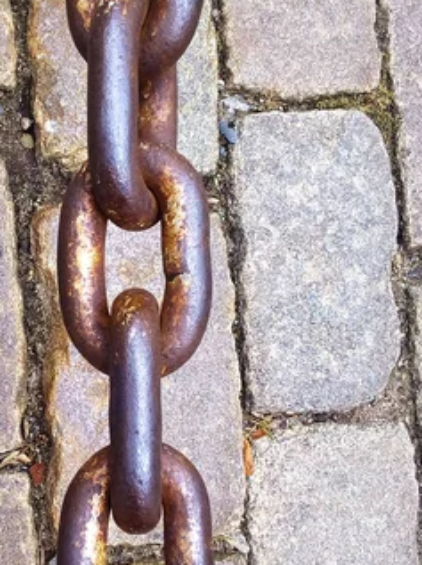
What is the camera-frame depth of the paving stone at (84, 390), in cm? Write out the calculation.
Opposite edges: (113, 226), (134, 547)
Real size across the line of sight ≈ 17.8 cm
Apparent size = √((134 − 113)² + (547 − 226)²) = 322 px
Focal length ≈ 990 px
Distance = focal length × real size ÷ apparent size = 990 × 17.8 ÷ 322 = 54.7 cm
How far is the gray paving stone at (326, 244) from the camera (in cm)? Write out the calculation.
Opposite edges: (309, 111), (329, 413)
Real size across the line of sight ≈ 17.3 cm
Apparent size = √((329 − 309)² + (413 − 111)²) = 303 px
Distance = focal length × real size ÷ apparent size = 990 × 17.3 ÷ 303 = 56.5 cm
